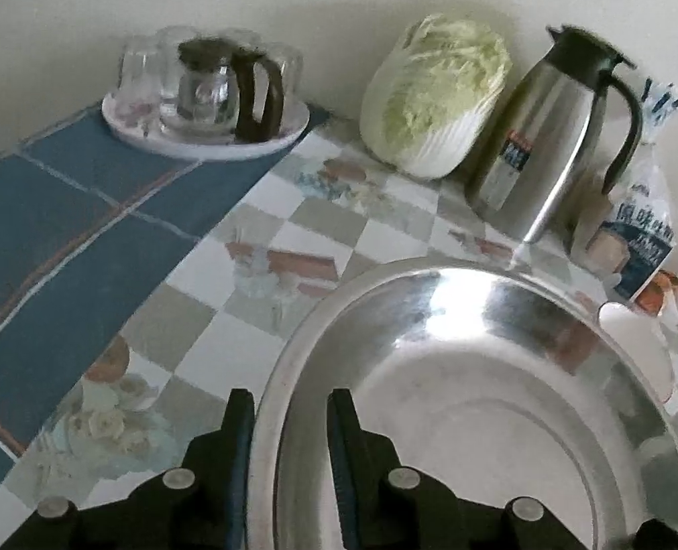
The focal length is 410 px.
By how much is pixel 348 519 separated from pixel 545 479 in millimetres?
134

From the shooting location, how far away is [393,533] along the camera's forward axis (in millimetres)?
66

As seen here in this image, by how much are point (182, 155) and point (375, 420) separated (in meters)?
0.368

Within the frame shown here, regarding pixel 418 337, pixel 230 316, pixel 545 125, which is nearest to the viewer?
pixel 418 337

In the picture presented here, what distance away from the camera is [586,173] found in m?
0.529

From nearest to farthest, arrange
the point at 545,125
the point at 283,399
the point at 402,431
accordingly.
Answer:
1. the point at 283,399
2. the point at 402,431
3. the point at 545,125

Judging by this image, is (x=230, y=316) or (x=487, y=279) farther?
(x=230, y=316)

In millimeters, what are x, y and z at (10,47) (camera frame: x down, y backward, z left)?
(-573, -637, 759)

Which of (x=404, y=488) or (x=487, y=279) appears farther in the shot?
(x=487, y=279)

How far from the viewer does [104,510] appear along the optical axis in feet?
0.205

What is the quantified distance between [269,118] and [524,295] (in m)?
0.343

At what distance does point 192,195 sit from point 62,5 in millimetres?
658

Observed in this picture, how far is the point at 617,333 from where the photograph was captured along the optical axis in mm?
350

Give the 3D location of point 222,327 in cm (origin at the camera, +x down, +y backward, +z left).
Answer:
(3.6, -27.4, 8.0)

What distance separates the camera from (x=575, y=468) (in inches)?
6.50

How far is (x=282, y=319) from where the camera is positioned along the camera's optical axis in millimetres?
295

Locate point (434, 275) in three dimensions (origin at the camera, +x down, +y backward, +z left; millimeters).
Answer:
(0, -175, -41)

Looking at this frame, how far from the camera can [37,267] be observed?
25.8cm

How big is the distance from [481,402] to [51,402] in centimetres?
24.0

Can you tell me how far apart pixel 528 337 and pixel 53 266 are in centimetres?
32.8

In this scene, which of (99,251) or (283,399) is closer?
(283,399)

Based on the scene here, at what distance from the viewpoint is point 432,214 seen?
18.39 inches

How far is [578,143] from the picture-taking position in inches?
16.42
